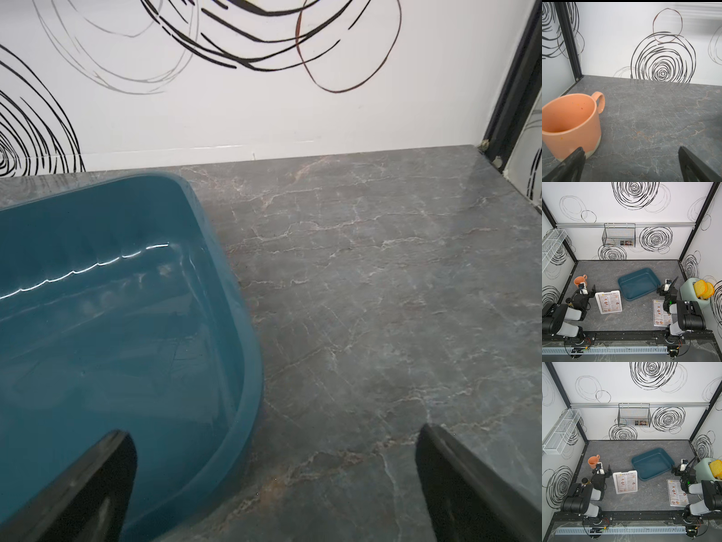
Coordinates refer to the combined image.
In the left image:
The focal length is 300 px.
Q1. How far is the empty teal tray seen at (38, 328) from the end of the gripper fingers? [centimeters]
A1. 23.5 centimeters.

